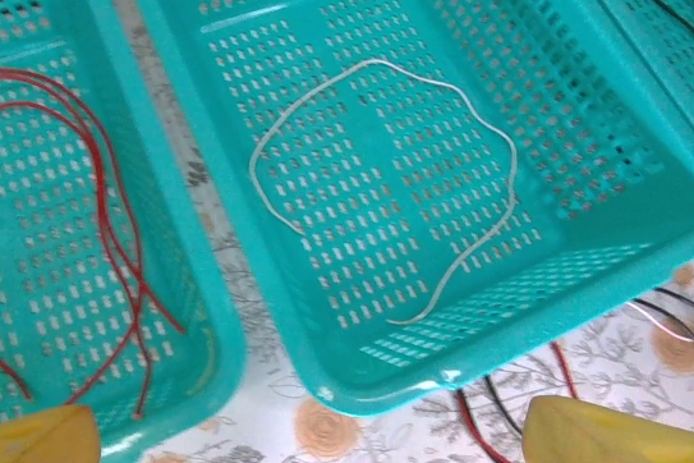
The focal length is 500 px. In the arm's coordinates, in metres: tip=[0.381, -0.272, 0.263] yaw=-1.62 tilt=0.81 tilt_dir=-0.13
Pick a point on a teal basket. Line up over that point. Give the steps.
Teal basket: at (389, 173)
Spot straight below the gripper: (276, 428)
Error right in the image ≈ 0.083 m
Error up in the image ≈ 0.180 m
Image right, in the arm's axes = (cos(yaw), sin(yaw)) = (cos(-1.62), sin(-1.62)) = (-0.049, -0.999)
Image up, in the arm's axes = (-sin(yaw), cos(yaw)) = (0.999, -0.049)
Move = error right × image right + error up × image up = 0.083 × (-0.049, -0.999) + 0.180 × (0.999, -0.049) = (0.176, -0.092) m
New position = tip + move = (0.381, -0.272) + (0.176, -0.092) = (0.557, -0.364) m
Length of the move = √(0.176² + (-0.092)²) = 0.199 m
Lined up already (within 0.02 m)? 0.199 ≥ 0.02, so no
